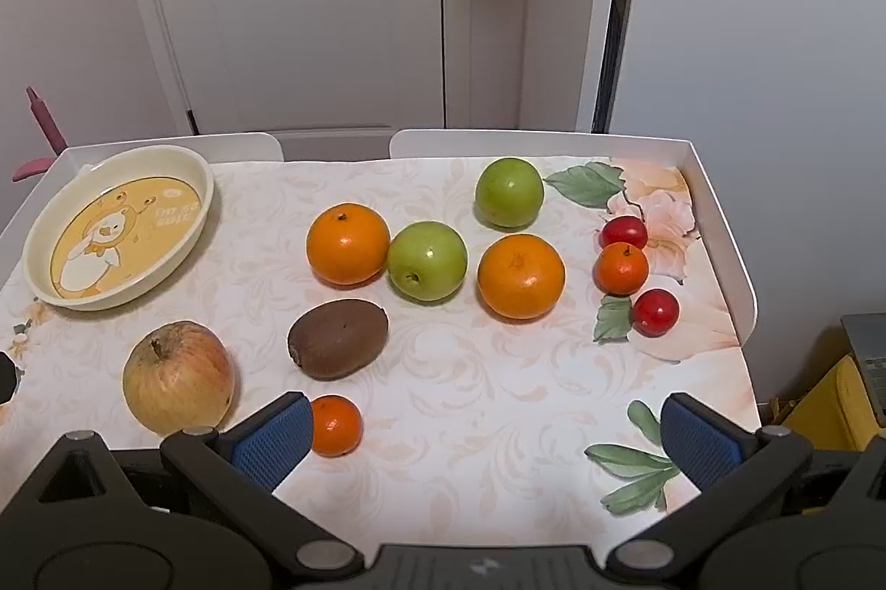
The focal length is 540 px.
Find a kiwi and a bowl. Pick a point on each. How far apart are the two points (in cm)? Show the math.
Kiwi: pixel (335, 338), depth ~ 32.0 cm
Bowl: pixel (121, 227), depth ~ 41.8 cm
Offset across the image ~ 25.6 cm
Depth offset = 41.8 - 32.0 = 9.8 cm
Total distance = sqrt(offset across the image**2 + depth offset**2) = sqrt(25.6**2 + 9.8**2) = 27.4 cm
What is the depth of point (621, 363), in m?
0.348
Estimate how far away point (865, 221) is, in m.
0.631
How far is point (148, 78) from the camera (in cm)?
121.8
